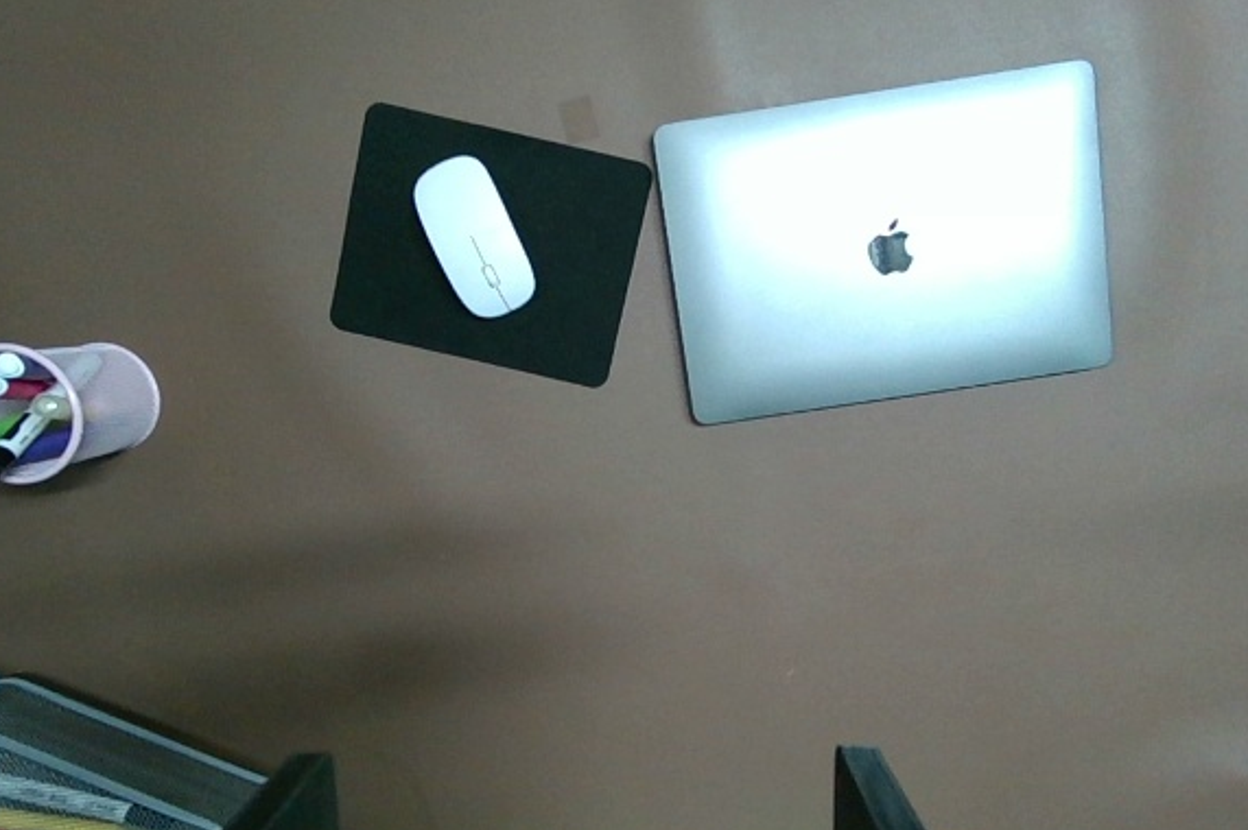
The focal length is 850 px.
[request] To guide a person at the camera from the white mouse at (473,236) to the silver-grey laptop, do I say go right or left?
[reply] right
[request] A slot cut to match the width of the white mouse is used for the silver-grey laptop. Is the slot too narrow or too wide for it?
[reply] too narrow
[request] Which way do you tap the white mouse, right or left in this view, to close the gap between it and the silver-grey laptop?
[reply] right
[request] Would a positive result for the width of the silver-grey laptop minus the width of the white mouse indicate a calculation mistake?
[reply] no
